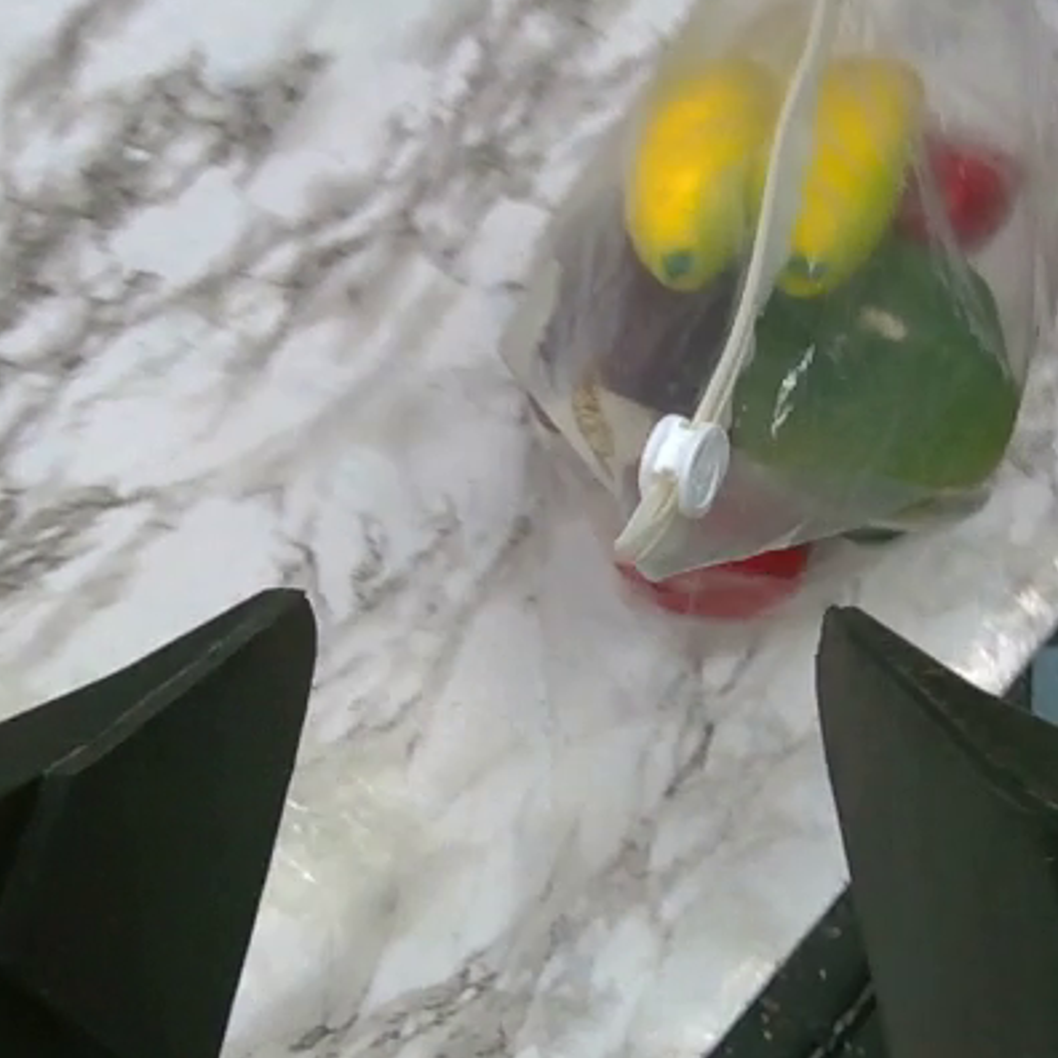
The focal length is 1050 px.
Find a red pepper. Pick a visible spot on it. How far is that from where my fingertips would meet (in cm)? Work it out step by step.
Where the fingertips would meet: pixel (555, 631), depth ≈ 14.9 cm
Red pepper: pixel (733, 591), depth ≈ 37.0 cm
Forward = object depth − fingertip depth = 37.0 − 14.9 = 22.1 cm
Right of the fingertips ≈ 5.3 cm
Down from the fingertips ≈ 1.4 cm
Total distance = √(forward² + right² + down²) = √(22.1² + 5.3² + 1.4²) = 22.8 cm
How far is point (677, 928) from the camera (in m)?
0.359
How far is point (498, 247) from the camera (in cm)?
42.3
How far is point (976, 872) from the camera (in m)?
0.085
